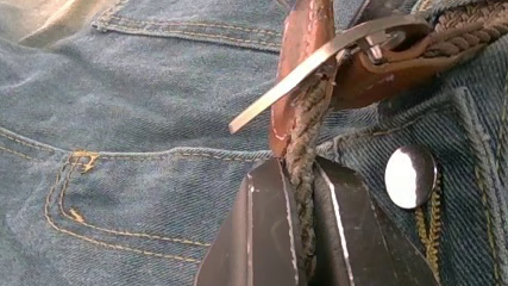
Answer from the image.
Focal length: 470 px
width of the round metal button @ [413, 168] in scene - 1.2 centimeters
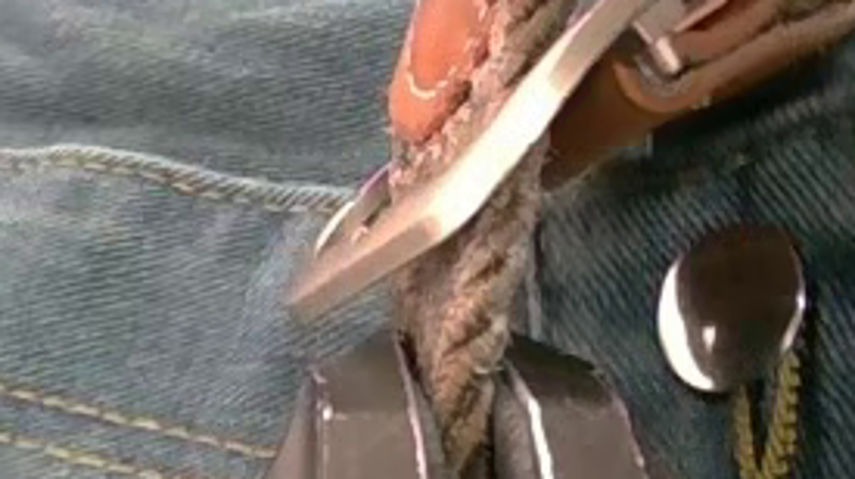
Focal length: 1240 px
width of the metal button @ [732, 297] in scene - 1.2 centimeters
